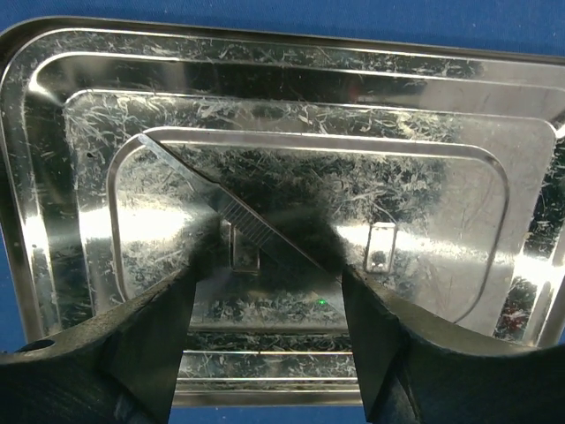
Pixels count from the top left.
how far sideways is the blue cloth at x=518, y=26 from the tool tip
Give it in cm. right: 9.4 centimeters
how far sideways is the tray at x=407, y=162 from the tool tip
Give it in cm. right: 5.7 centimeters
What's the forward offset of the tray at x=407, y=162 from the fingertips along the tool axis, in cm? 2.8 centimeters
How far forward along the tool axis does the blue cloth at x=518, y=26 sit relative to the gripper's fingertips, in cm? 5.6 centimeters
